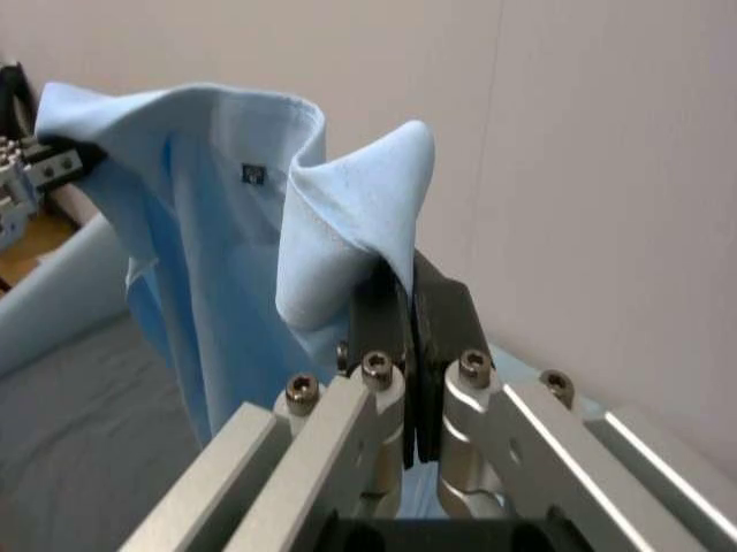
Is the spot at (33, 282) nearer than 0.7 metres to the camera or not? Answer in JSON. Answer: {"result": false}
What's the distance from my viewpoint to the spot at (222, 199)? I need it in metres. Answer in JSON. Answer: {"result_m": 0.201}
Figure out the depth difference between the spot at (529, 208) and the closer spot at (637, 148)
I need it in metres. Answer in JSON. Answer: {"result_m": 0.121}
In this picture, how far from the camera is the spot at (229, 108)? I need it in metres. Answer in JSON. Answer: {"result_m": 0.178}
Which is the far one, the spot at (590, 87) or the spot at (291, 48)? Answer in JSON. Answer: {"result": "spot at (291, 48)"}
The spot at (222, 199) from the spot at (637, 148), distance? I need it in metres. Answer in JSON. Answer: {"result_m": 0.595}
